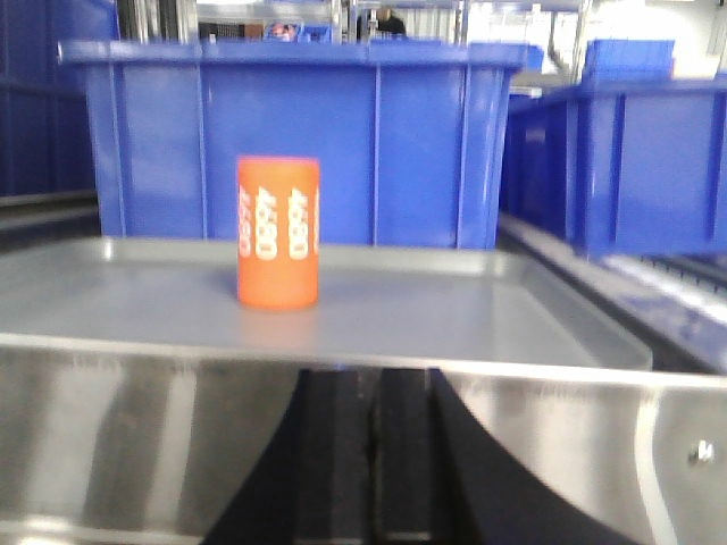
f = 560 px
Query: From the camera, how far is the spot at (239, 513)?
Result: about 71 millimetres
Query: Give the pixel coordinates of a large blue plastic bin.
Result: (295, 137)
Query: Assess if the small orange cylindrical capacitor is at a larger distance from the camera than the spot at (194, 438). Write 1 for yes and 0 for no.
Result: 1
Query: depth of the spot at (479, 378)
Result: about 164 millimetres
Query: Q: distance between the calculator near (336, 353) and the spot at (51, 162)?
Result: not in view
